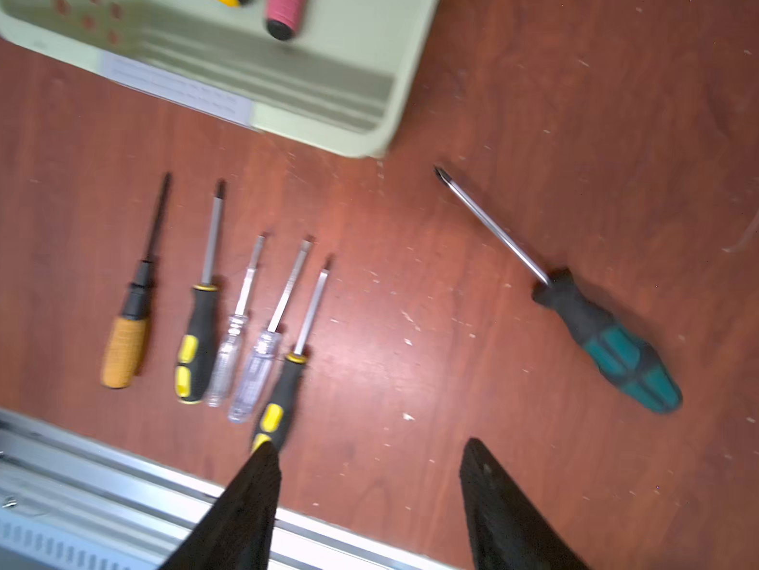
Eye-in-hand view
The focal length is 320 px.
How far am I from the pale green perforated plastic bin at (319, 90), measured at the fingertips in mm? Just the number. 213
right of the claw: the black-and-yellow flat-blade screwdriver at (197, 345)? No
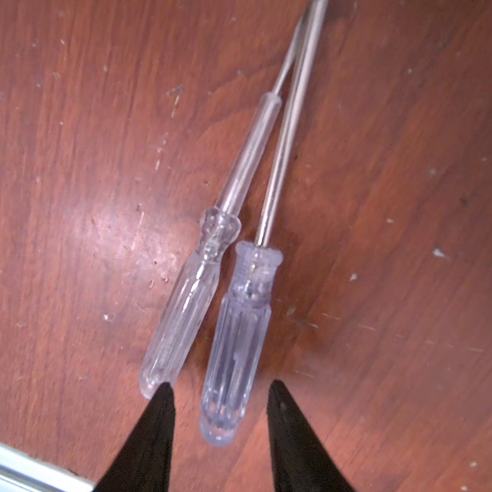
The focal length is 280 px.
How far am I from the screwdriver at (194, 288), measured at the fingertips in mm? Just the number. 36
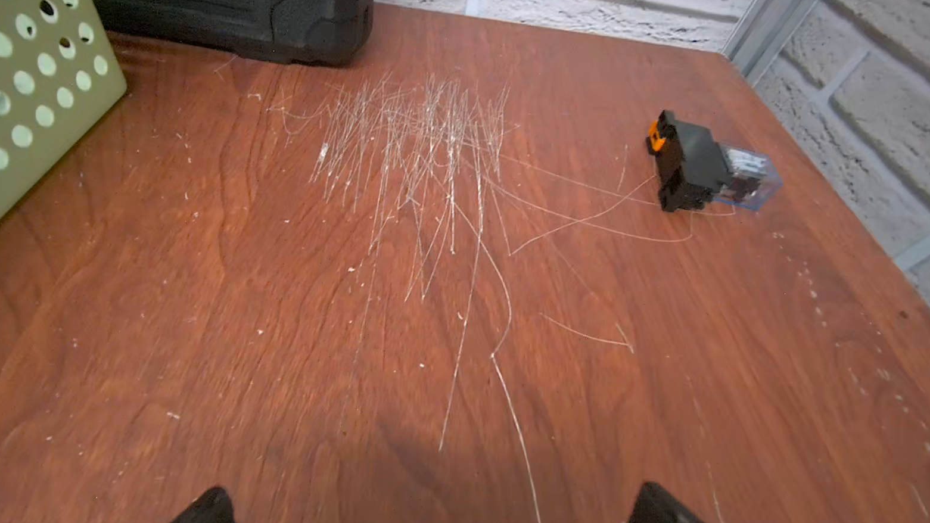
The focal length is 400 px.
How far am I from the pale green perforated plastic bin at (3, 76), measured at the fingertips in mm? Just the number. 237
